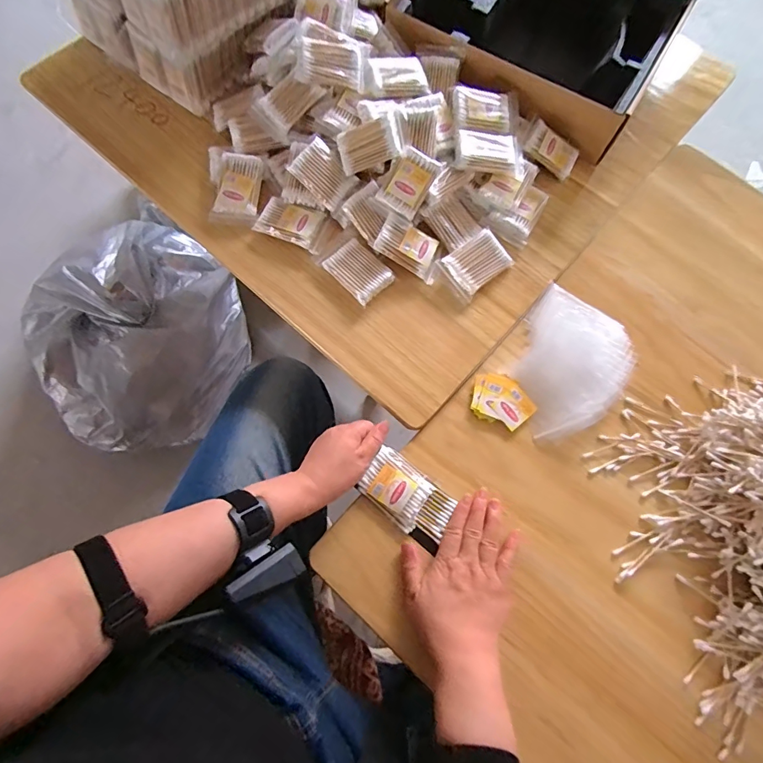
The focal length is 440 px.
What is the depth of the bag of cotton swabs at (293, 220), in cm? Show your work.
Edge pixels: (261, 211), (319, 233)
Actual size ≈ 8.1 cm
Size in pixels = √((319 − 261)² + (233 − 211)²) = 62 px
Distance from the camera = focal length × actual size / size in pixels = 440 × 8.1 / 62 = 57.5 cm
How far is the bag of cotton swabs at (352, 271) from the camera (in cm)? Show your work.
Edge pixels: (337, 239), (386, 288)
Actual size ≈ 8.7 cm
Size in pixels = √((386 − 337)² + (288 − 239)²) = 69 px
Distance from the camera = focal length × actual size / size in pixels = 440 × 8.7 / 69 = 55.5 cm
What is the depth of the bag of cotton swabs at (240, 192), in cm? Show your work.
Edge pixels: (237, 153), (237, 223)
Actual size ≈ 9.1 cm
Size in pixels = 223 − 153 = 70 px
Distance from the camera = focal length × actual size / size in pixels = 440 × 9.1 / 70 = 57.2 cm
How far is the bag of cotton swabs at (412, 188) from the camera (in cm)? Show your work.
Edge pixels: (422, 152), (388, 210)
Actual size ≈ 8.2 cm
Size in pixels = √((422 − 388)² + (210 − 152)²) = 67 px
Distance from the camera = focal length × actual size / size in pixels = 440 × 8.2 / 67 = 53.9 cm
